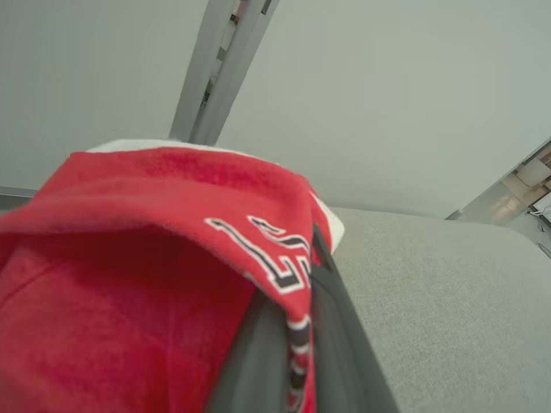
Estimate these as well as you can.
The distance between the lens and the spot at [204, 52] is 15.4in.
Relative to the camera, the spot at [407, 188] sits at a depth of 30.9in.
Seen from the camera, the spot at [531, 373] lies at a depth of 10.6in.
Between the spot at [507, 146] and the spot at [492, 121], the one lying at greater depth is the spot at [507, 146].
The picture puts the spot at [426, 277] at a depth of 12.4in.
